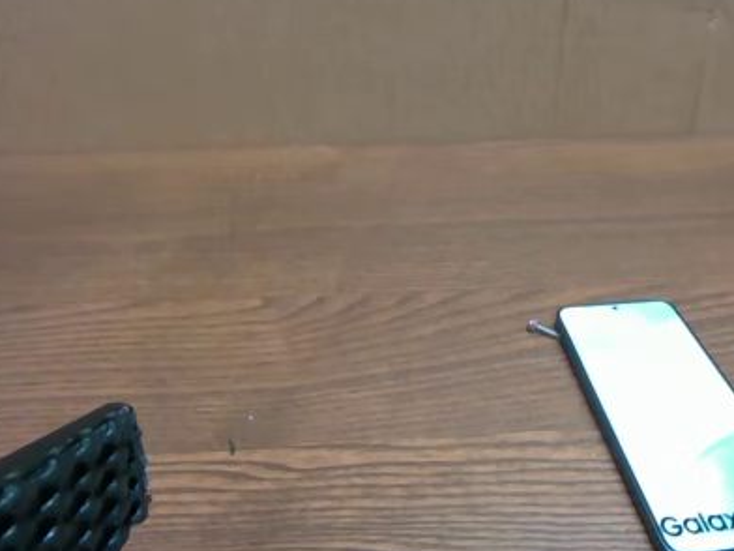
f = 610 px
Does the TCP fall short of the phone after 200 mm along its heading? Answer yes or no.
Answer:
No.
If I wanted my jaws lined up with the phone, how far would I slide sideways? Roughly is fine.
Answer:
Right 118 mm.
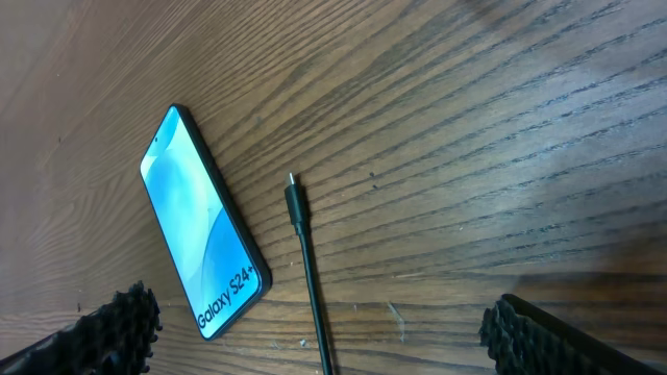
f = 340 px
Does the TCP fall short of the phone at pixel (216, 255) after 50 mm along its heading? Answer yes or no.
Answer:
Yes.
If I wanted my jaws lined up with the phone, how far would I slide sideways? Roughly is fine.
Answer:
Left 72 mm.
